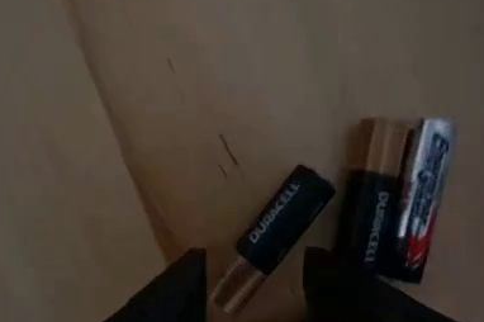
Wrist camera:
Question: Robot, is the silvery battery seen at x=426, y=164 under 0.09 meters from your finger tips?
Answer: yep

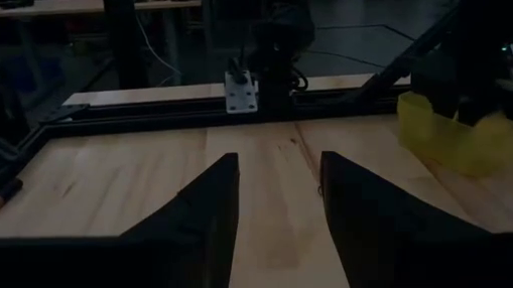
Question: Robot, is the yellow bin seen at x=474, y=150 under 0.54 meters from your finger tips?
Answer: yep

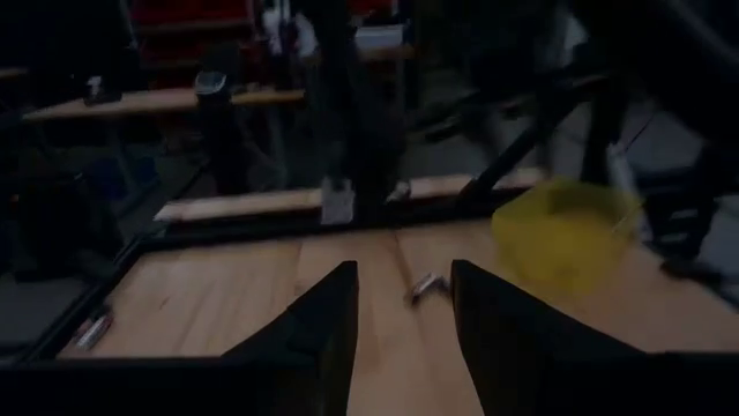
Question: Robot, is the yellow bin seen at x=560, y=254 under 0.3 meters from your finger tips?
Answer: nope

